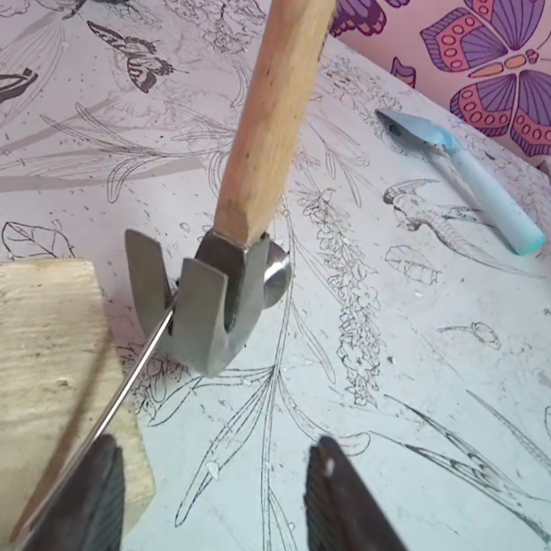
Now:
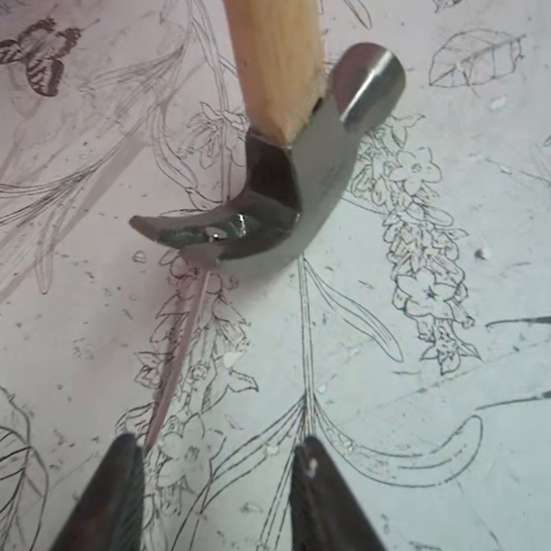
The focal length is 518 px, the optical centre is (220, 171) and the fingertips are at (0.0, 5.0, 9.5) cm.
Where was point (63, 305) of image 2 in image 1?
[123, 217]
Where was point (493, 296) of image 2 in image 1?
[391, 383]
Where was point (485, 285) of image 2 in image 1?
[389, 375]
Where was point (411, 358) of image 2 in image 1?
[340, 385]
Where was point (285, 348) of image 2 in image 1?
[266, 335]
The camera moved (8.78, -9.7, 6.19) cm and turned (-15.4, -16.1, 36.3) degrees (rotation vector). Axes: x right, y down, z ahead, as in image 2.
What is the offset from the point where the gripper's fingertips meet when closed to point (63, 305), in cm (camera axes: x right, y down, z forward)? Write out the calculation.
In image 1: (123, 217)
Lens distortion: small
Without the rotation = (123, 217) rotated by (15.4, 16.1, -36.3) degrees = (264, 89)
Parallax in y = 89 - 305 = -216 px
Pixels from centre = 89 - 171 = -82 px
Depth = (focal length × move down - pixels from centre × move ahead) / parallax = (518 × (-9.7) - (-82) × 6.19) / (-216) = (-5024.6 - (-507.58)) / (-216) = -4517.02 / (-216) = 20.9 cm
Right of the camera ≈ -6.3 cm
Down from the camera ≈ 5.1 cm
Offset = (right, down, depth) - fingertips = (-6.3, 5.1, 20.9) - (0.0, 5.0, 9.5) = (-6.3, 0.1, 11.4) cm
Would closing now pinch that exact spot? no
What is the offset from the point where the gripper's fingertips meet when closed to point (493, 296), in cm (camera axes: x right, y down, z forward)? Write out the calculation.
In image 1: (391, 383)
Lens distortion: small
Without the rotation = (391, 383) rotated by (15.4, 16.1, -36.3) degrees = (619, 59)
Parallax in y = 59 - 296 = -237 px
Pixels from centre = 59 - 171 = -112 px
Depth = (focal length × move down - pixels from centre × move ahead) / parallax = (518 × (-9.7) - (-112) × 6.19) / (-237) = (-5024.6 - (-693.28)) / (-237) = -4331.32 / (-237) = 18.3 cm
Right of the camera ≈ 9.7 cm
Down from the camera ≈ 4.1 cm
Offset = (right, down, depth) - fingertips = (9.7, 4.1, 18.3) - (0.0, 5.0, 9.5) = (9.7, -0.9, 8.8) cm
Would closing now pinch that exact spot? no
